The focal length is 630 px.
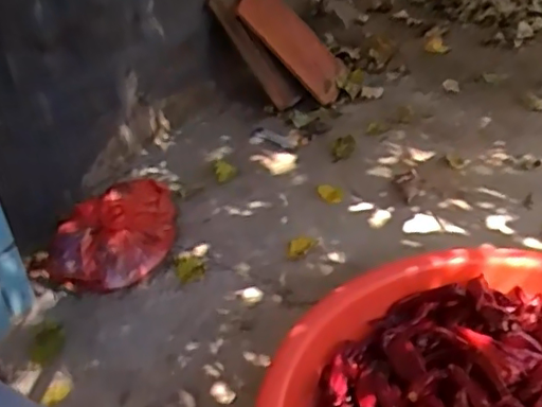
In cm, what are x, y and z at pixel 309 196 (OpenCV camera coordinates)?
(8.0, -1.4, 129.5)

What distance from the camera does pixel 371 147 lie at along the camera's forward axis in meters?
1.459

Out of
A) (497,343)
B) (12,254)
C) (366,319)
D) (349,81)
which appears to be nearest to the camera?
(497,343)

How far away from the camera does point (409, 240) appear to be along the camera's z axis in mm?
1205

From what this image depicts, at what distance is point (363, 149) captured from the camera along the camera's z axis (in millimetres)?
1454

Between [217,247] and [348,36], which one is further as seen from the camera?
[348,36]

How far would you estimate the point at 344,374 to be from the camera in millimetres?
775

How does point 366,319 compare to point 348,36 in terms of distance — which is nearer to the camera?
point 366,319

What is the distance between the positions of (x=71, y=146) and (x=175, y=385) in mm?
527

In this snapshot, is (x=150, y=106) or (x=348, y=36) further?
(x=348, y=36)

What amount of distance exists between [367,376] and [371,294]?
124mm

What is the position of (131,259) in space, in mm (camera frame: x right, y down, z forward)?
(-273, 109, 1227)

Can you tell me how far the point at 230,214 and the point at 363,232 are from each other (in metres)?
0.288

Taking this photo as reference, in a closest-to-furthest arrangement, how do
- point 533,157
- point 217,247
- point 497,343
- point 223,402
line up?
point 497,343
point 223,402
point 217,247
point 533,157

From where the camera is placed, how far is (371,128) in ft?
4.925

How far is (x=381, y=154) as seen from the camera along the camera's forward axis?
1442 millimetres

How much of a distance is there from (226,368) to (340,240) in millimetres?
342

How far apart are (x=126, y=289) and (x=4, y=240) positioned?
234 millimetres

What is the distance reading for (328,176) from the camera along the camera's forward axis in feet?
4.479

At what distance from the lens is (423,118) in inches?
60.08

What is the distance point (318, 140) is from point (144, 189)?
0.453 meters

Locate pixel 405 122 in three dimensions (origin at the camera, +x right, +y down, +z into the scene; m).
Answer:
(0.325, -0.195, 1.515)

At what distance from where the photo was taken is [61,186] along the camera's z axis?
127.1cm
